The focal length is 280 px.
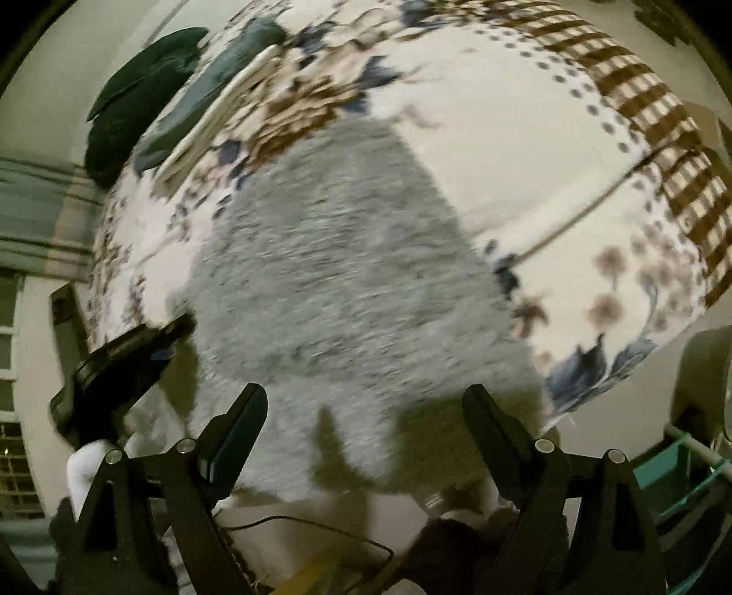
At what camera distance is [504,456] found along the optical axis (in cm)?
7.1

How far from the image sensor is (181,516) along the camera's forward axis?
0.04 meters

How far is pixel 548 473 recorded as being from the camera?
5.3 cm

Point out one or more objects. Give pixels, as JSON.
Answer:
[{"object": "teal rack", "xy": [676, 466]}, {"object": "dark green cushion", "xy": [137, 92]}, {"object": "thin cord", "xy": [585, 214]}]

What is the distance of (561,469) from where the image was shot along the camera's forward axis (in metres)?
0.05
